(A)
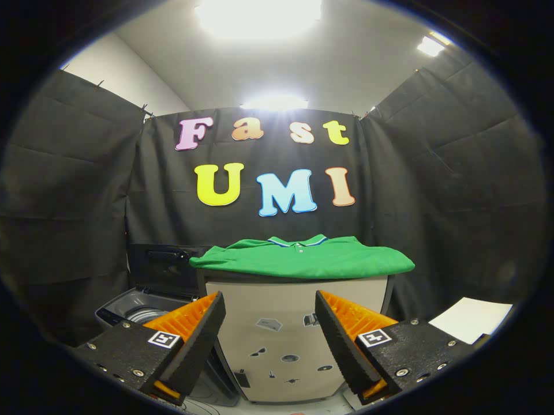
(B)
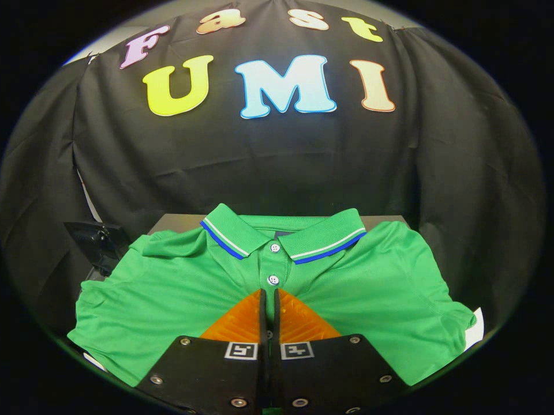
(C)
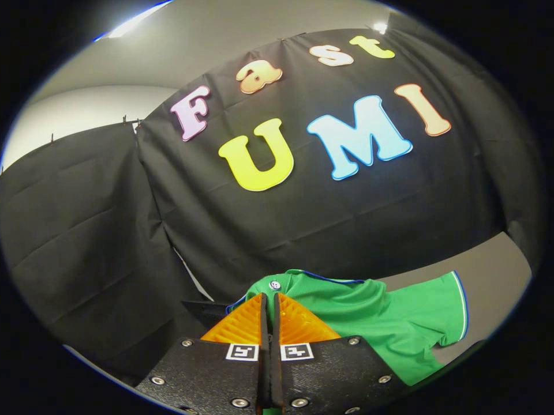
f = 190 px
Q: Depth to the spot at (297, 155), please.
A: 0.76 m
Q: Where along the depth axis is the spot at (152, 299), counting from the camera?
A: 0.68 m
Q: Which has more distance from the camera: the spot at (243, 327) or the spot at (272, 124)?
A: the spot at (272, 124)
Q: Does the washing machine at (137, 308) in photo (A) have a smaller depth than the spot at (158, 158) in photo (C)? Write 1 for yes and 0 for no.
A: 1
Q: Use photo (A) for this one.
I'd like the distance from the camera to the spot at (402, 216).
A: 0.92 m
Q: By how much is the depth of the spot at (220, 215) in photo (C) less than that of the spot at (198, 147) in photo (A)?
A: 0.33 m
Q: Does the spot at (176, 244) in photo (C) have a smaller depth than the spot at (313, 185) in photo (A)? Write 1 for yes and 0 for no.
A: 1
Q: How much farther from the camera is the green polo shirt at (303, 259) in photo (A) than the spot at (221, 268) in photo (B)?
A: 0.15 m
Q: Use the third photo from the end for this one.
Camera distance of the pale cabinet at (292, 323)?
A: 0.30 m
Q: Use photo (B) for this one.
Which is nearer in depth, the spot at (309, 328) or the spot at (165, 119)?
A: the spot at (309, 328)
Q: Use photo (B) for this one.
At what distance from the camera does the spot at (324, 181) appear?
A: 0.75 m
